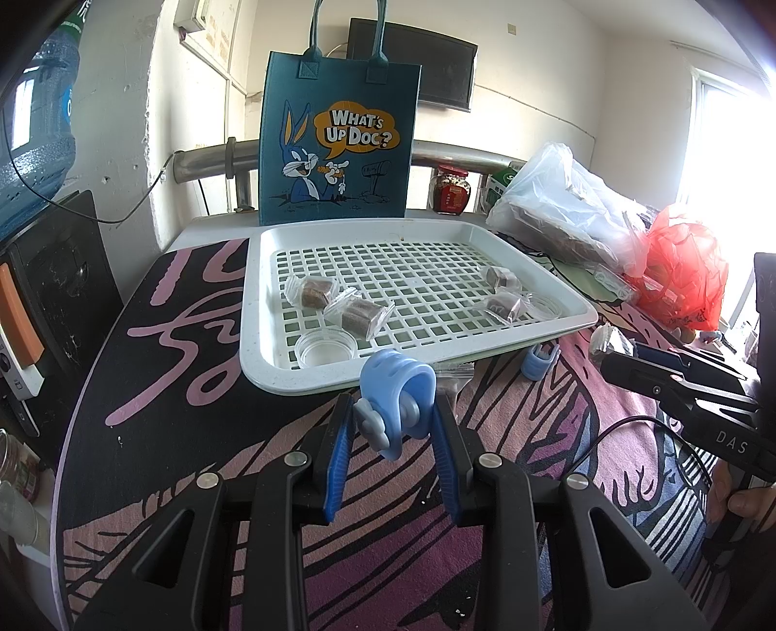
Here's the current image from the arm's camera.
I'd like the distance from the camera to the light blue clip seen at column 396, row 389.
9.8 centimetres.
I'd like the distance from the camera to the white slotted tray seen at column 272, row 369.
15.2 centimetres.
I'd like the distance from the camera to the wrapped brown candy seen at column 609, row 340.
14.1 centimetres.
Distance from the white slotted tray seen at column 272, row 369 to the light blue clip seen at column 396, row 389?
8.5 centimetres.
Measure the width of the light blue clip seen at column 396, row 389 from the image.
2.7 centimetres.
